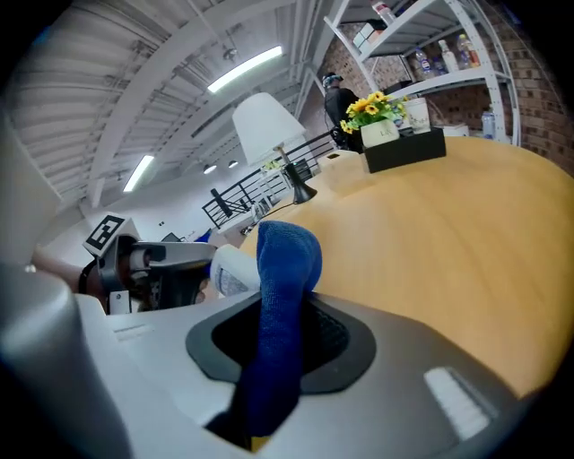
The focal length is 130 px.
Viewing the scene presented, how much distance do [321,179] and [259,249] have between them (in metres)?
0.55

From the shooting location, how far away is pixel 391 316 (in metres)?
0.06

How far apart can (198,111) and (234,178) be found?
7.805 feet

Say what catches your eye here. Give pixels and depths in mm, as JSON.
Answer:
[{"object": "cloth", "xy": [284, 264], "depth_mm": 92}]

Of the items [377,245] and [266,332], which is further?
[377,245]

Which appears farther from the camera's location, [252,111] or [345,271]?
[252,111]

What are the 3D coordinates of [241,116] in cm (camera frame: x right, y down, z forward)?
(-12.4, -31.6, 31.9)

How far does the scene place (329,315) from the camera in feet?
0.21

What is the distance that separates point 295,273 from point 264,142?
359mm

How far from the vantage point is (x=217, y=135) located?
3.41 meters

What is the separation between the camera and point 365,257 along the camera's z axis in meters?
0.17

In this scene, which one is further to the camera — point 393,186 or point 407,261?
point 393,186

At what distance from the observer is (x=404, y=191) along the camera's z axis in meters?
0.23

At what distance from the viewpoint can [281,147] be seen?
40.8 cm

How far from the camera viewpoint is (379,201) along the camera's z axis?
0.822 feet

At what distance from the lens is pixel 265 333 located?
0.07m

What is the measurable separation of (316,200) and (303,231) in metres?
0.34

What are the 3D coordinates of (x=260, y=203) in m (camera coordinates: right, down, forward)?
(-0.508, -0.455, 2.777)
